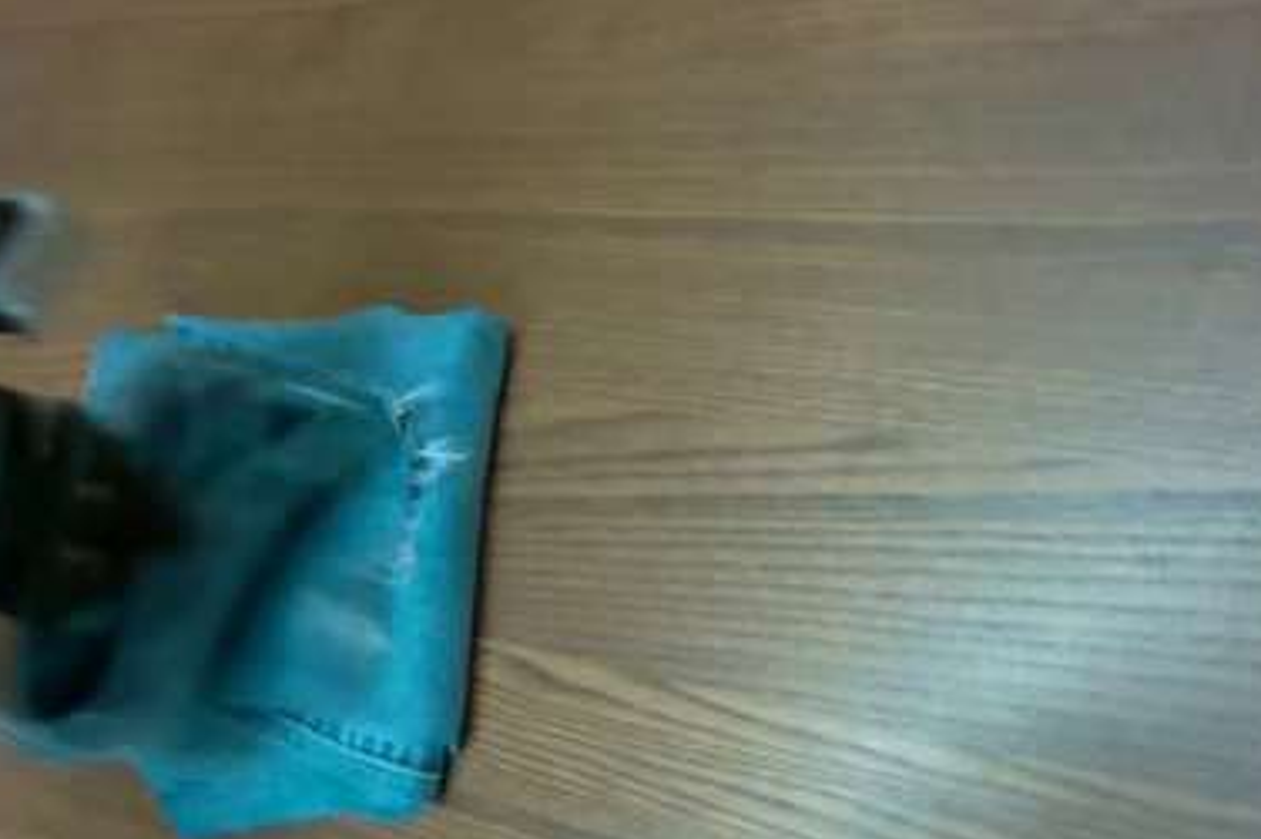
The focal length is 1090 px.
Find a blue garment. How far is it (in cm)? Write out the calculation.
Position in the image: (276, 696)
Edge pixels: (208, 833), (269, 323)
Span in the image = sqrt((269 - 208)^2 + (833 - 323)^2) = 514 px
True span: about 26.1 cm
Depth = focal length * true span / span in the image = 1090 * 26.1 / 514 = 55.3 cm
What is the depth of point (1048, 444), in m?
0.433
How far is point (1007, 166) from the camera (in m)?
0.456
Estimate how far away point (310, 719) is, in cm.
51.8
